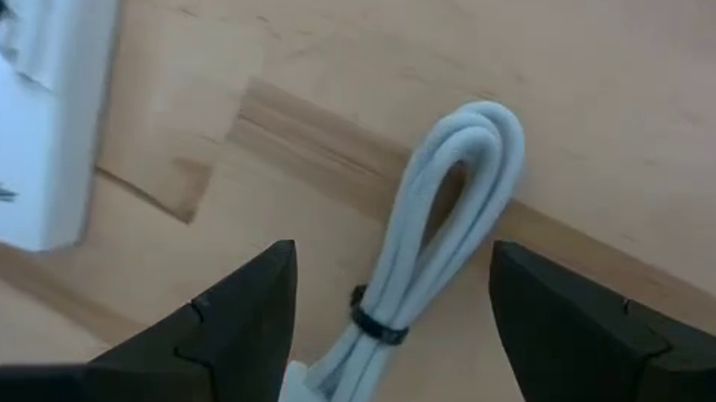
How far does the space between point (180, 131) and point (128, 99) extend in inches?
0.72

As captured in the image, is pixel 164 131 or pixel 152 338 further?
pixel 164 131

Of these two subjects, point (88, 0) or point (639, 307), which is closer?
point (639, 307)

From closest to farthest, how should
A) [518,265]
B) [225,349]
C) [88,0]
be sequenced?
[225,349] < [518,265] < [88,0]

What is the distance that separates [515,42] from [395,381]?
8.9 centimetres

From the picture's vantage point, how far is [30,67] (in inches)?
4.80

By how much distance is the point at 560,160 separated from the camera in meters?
0.11

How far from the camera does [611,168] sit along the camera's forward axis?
4.34 inches

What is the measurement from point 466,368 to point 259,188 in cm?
7.0

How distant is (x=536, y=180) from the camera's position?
114mm

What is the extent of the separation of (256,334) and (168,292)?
0.07m

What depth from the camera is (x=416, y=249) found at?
114 mm

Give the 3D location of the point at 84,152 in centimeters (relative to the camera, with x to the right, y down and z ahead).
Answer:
(-7.6, -1.3, 13.4)

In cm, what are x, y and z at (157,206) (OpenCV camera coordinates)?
(-5.6, 0.1, 13.5)

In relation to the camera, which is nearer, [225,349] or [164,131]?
[225,349]

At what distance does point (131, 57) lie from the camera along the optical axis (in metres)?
0.13

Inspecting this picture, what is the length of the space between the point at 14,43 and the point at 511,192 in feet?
0.42

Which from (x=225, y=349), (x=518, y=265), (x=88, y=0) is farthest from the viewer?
(x=88, y=0)

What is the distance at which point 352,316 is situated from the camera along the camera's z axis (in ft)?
0.40

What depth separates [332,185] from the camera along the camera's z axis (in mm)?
124

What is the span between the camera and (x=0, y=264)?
0.485ft

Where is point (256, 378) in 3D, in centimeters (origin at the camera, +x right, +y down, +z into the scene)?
(-1.6, 2.7, 7.5)

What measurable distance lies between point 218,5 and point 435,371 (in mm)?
110
